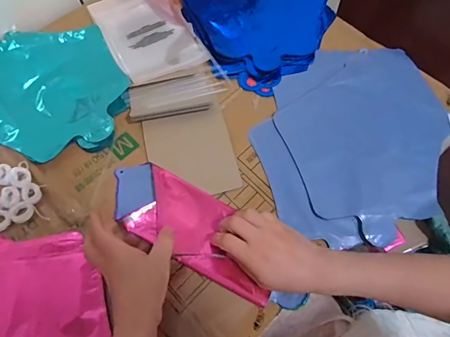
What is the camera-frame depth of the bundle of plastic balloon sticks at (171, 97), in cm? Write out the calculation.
Opposite edges: (129, 105), (225, 87)
Actual size across the line of sight ≈ 13.9 cm
Apparent size = √((225 - 129)² + (105 - 87)²) = 98 px
Focal length ≈ 360 px
Depth = focal length × actual size / apparent size = 360 × 13.9 / 98 = 51.1 cm
